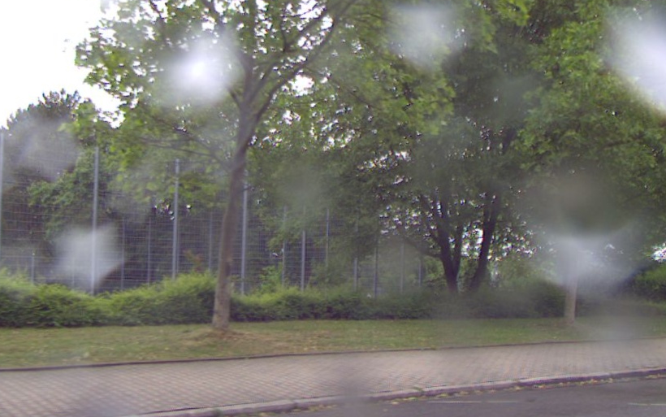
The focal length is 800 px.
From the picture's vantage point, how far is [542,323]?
19971mm

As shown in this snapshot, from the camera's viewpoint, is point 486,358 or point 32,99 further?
point 32,99

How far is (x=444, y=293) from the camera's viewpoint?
23.0 metres

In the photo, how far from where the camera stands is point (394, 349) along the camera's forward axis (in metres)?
14.1

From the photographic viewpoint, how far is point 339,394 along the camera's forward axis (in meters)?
9.96

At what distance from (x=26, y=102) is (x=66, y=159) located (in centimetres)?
570

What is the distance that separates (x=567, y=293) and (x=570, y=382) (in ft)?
30.6

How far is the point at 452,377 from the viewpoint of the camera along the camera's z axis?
37.5 ft

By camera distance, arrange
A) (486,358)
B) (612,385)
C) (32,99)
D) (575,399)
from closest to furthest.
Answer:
(575,399) → (612,385) → (486,358) → (32,99)

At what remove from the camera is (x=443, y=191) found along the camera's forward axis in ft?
76.3

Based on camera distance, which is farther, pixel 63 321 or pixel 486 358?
pixel 63 321

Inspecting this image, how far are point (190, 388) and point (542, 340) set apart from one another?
31.8 feet

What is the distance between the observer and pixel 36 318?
14560mm

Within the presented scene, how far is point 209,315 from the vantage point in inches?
676

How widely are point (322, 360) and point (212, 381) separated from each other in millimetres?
2690

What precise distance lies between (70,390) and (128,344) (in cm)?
352

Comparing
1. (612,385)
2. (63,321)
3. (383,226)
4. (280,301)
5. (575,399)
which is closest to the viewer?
(575,399)

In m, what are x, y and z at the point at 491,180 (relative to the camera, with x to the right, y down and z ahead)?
(4.00, -0.68, 21.18)

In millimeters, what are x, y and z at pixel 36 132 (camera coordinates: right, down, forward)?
(-20119, -5031, 52856)

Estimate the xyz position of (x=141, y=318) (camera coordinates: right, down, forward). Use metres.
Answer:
(-3.89, 2.14, 15.83)

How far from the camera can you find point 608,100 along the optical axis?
62.5 feet

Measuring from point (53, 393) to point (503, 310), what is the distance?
1624 centimetres

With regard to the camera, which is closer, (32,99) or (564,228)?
(564,228)
